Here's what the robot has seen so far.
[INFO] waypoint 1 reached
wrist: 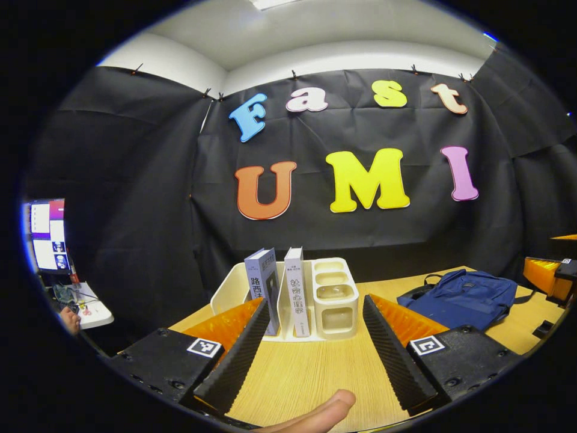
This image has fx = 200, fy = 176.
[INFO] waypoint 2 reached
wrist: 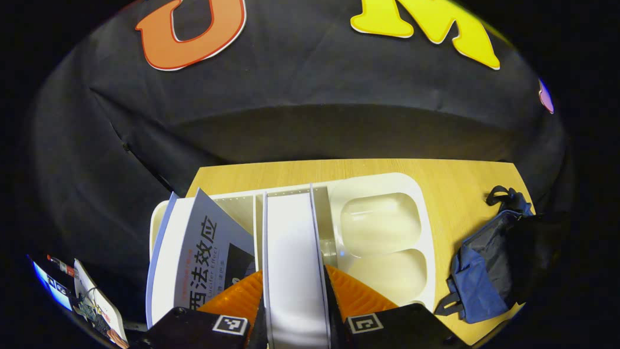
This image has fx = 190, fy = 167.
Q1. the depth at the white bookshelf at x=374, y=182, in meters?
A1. 0.190 meters

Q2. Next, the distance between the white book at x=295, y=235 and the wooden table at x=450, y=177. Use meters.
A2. 0.479 meters

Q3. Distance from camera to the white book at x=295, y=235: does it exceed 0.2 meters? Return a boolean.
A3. False

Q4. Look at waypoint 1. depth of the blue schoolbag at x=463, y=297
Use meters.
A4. 0.263 meters

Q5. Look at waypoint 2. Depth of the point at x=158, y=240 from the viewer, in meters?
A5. 0.102 meters

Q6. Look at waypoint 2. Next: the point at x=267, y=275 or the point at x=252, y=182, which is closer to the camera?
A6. The point at x=267, y=275

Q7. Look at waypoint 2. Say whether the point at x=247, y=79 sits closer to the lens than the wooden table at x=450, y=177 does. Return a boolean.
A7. True

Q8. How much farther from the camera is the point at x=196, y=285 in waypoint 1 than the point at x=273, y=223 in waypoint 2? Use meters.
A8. 0.723 meters

